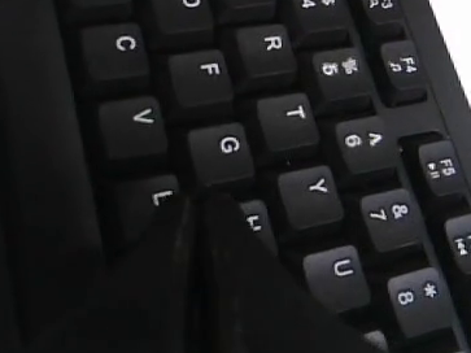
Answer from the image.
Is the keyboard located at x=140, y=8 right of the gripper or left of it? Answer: Horizontally, the keyboard is offset from the gripper to the left.
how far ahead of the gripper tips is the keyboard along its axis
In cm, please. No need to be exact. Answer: The approach depth from the fingertips to the keyboard is about 6 centimetres.
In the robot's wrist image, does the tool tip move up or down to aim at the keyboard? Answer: In the gripper's camera frame, the direction toward the keyboard is up.
